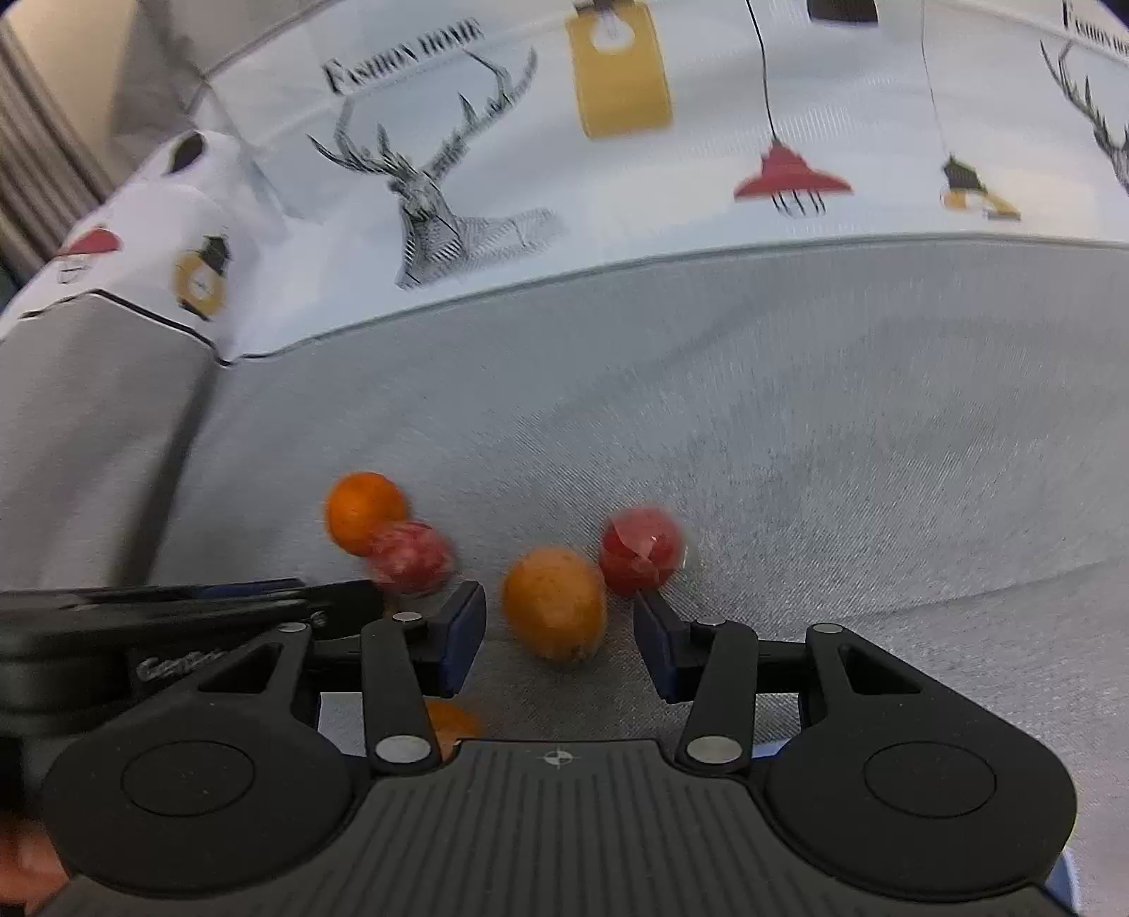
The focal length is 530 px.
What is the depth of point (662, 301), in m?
0.261
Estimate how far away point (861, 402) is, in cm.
19.7
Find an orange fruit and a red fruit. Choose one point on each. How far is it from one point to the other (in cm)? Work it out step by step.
Orange fruit: at (554, 603), depth ≈ 16.7 cm
Red fruit: at (641, 546), depth ≈ 17.5 cm
Offset in the image plane ≈ 3.4 cm
Depth offset = 17.5 - 16.7 = 0.8 cm
Distance = √(offset in the image plane² + depth offset²) = √(3.4² + 0.8²) = 3.5 cm
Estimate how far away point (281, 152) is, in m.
0.349
